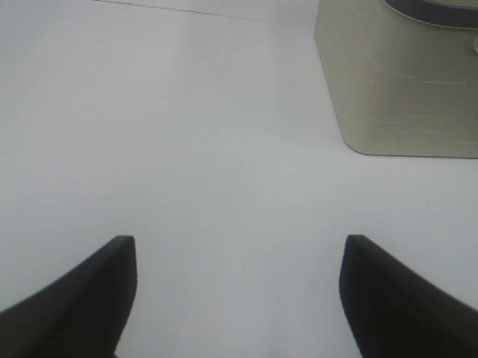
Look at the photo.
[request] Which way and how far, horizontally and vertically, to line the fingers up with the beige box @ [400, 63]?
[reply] Right by 16.1 cm, then up by 3.5 cm
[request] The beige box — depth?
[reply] 36.3 cm
